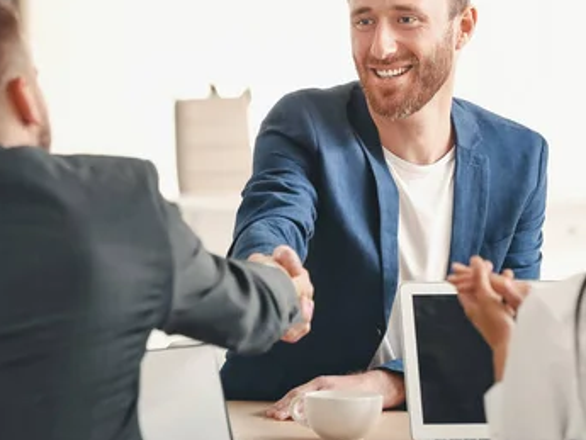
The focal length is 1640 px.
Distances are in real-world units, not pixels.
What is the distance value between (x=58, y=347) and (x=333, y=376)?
3.57 feet

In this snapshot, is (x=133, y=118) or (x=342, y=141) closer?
(x=342, y=141)

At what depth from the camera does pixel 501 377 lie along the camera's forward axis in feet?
6.56

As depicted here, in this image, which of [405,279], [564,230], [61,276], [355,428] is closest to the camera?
[61,276]

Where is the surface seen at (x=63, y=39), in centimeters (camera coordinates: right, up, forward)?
(-96, 75, 680)

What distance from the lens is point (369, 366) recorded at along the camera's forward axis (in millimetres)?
2843

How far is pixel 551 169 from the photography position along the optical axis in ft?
22.4

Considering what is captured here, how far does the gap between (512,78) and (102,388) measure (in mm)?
5145

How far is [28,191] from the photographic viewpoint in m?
1.75

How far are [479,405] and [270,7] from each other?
448cm

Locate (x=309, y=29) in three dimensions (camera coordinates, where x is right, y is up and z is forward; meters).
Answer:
(0.07, 0.79, 6.78)

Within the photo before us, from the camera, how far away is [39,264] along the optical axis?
172 cm

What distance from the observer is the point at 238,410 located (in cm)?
272

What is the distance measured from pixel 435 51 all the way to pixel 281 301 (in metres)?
1.00

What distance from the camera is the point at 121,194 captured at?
1809 millimetres

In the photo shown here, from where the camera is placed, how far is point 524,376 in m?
1.86

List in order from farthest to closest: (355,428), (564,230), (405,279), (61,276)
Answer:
(564,230)
(405,279)
(355,428)
(61,276)

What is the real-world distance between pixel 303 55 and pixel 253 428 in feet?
14.2

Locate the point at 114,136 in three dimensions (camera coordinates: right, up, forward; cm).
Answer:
(-75, 35, 681)

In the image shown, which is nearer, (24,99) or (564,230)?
(24,99)

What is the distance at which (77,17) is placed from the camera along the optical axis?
6.80 meters

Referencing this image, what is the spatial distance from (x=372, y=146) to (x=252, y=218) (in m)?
0.29

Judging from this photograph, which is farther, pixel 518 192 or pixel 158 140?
pixel 158 140
